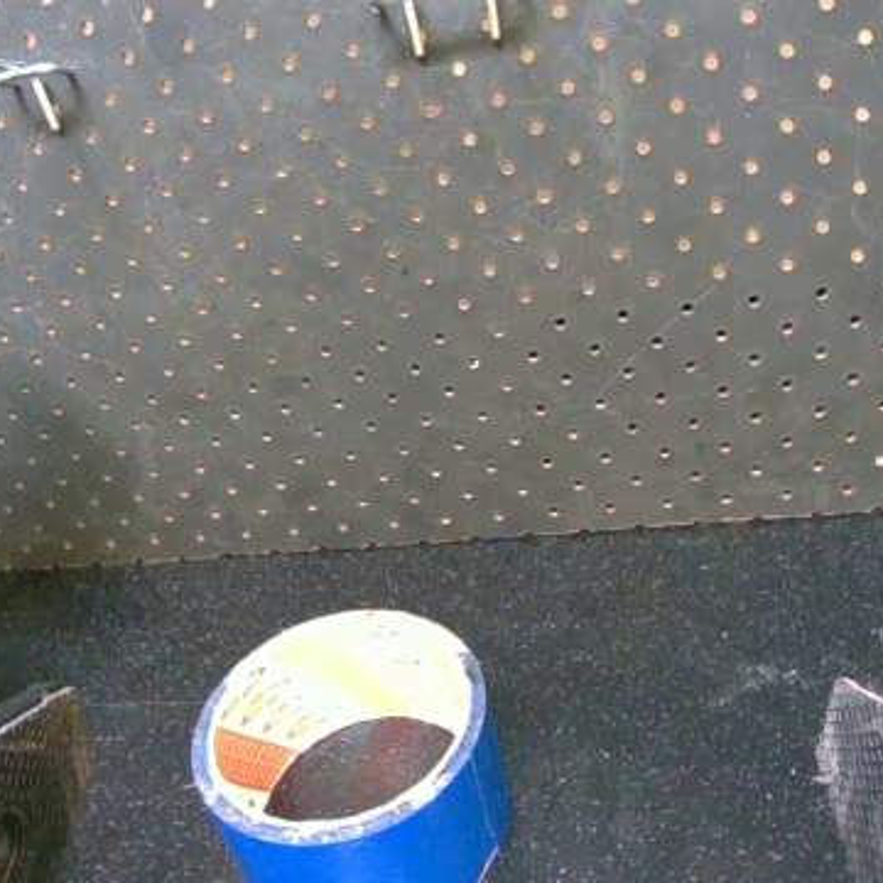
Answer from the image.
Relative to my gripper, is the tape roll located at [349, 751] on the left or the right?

Left

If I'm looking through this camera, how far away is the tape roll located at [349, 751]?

Approximately 0.288m

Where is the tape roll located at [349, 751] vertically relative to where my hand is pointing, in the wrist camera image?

Down 0.159m

